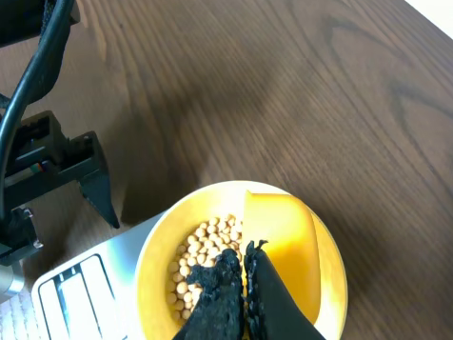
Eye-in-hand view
The forward offset of the yellow-green bowl at (218, 200) from the gripper's fingertips along the tool axis is 10.7 cm.
Aligning the TCP with the yellow-green bowl at (218, 200) requires a shift to the left.
